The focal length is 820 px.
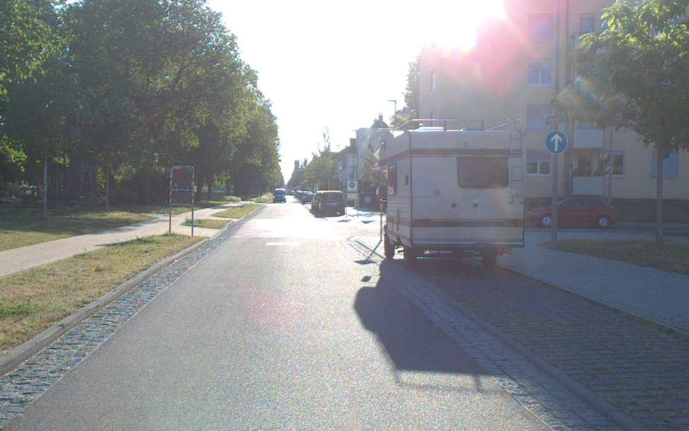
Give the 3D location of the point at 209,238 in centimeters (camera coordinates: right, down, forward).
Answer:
(-456, 72, 2750)

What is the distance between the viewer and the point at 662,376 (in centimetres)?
719

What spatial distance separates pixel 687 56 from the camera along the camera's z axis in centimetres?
1734

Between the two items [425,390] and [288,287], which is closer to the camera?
[425,390]

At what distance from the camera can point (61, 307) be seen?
32.9ft

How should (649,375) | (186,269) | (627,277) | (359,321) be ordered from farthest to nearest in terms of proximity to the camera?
(186,269), (627,277), (359,321), (649,375)

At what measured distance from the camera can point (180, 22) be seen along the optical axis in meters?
45.4

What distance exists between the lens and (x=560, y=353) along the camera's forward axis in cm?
816

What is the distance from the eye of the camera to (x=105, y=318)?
10056 millimetres

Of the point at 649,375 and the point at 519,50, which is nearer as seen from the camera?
the point at 649,375

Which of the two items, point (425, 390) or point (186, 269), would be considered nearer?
point (425, 390)

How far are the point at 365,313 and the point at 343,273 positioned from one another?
16.2 ft

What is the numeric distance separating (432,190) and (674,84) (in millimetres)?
6334

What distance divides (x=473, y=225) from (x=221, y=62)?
36767mm

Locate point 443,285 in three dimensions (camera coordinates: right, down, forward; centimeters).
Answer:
(166, 112, 1393)

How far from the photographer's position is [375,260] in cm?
1897

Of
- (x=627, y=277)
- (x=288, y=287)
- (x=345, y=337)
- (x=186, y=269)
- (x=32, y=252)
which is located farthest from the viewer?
(x=32, y=252)

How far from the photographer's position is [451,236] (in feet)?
50.4

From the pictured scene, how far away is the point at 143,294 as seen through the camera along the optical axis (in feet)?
40.0

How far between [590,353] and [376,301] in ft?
13.4

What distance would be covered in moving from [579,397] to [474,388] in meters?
0.82

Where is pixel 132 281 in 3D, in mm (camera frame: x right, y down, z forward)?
(-3427, 1017, 13155)

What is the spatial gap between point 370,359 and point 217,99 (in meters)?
41.2
